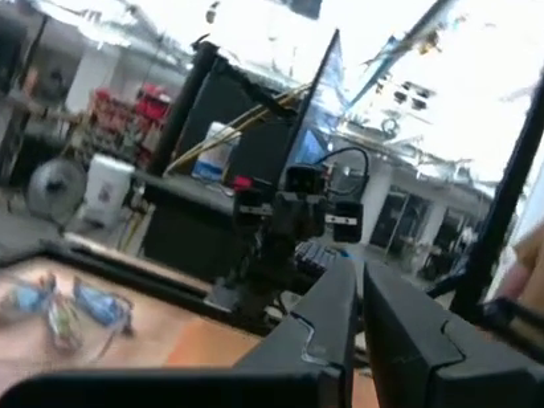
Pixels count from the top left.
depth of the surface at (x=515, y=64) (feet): 11
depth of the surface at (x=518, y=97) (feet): 13
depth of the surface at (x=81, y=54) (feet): 13
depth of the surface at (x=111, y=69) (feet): 14
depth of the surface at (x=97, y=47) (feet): 14
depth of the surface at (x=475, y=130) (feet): 13
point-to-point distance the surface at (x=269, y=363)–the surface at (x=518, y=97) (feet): 15
